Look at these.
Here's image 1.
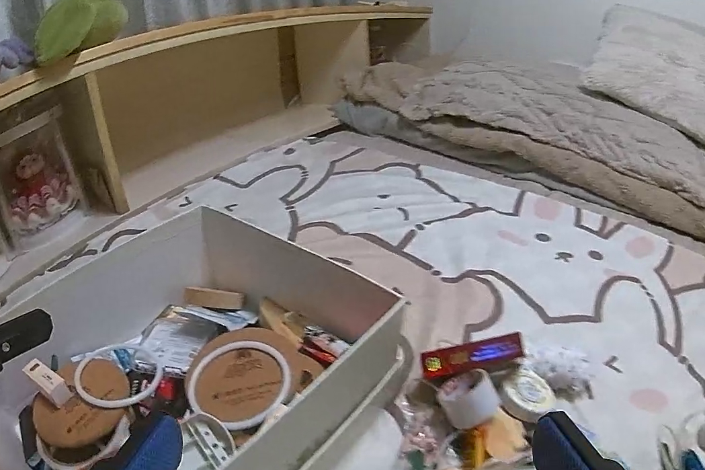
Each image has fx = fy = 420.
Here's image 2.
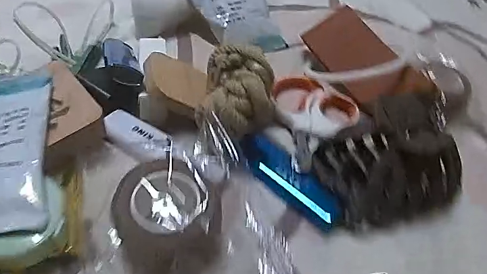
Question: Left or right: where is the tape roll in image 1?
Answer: right

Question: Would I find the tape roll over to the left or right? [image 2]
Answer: left

